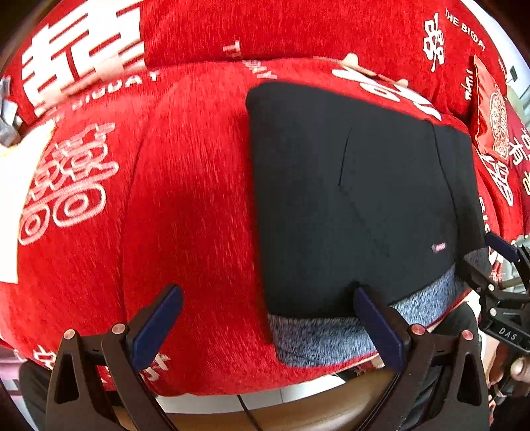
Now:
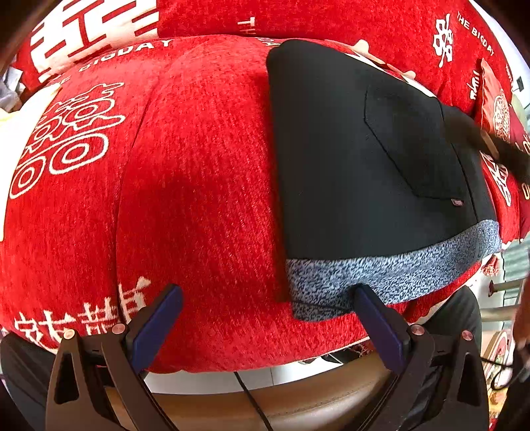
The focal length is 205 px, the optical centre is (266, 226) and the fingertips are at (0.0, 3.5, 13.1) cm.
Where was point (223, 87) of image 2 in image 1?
[207, 133]
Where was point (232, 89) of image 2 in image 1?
[216, 134]
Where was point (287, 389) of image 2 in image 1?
[285, 408]
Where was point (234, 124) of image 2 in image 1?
[218, 180]
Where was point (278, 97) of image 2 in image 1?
[258, 151]
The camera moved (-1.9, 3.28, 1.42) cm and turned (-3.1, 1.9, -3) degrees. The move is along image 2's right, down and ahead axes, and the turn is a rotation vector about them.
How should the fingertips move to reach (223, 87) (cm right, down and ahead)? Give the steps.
Same point in image 1: (207, 133)
Lens distortion: too large to triangulate
Depth by eye ≈ 18.2 cm
Right of the camera ≈ -4.7 cm
Down from the camera ≈ -15.1 cm
Offset = (right, down, depth) - fingertips = (-4.7, -15.1, 18.2) - (0.0, 3.5, 13.1) = (-4.7, -18.6, 5.1) cm
Between the fingers? no
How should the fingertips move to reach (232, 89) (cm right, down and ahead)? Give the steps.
Same point in image 1: (216, 134)
Lens distortion: too large to triangulate
Depth by eye ≈ 18.0 cm
Right of the camera ≈ -3.7 cm
Down from the camera ≈ -14.6 cm
Offset = (right, down, depth) - fingertips = (-3.7, -14.6, 18.0) - (0.0, 3.5, 13.1) = (-3.7, -18.1, 4.9) cm
Between the fingers? no
